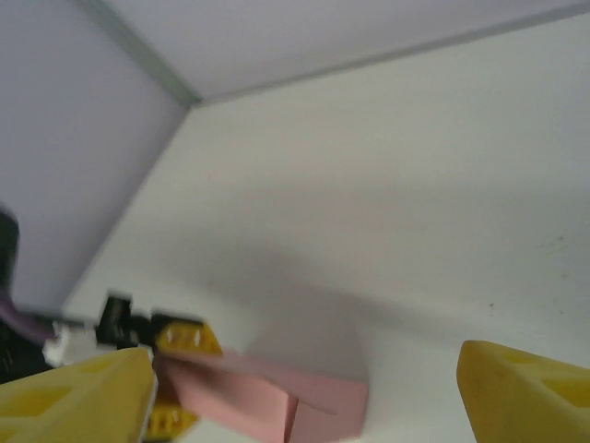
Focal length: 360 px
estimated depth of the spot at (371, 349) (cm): 31.2
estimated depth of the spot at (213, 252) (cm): 51.0
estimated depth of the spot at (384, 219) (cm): 37.4
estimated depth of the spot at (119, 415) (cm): 7.9
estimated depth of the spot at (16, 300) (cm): 63.2
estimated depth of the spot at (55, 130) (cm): 65.1
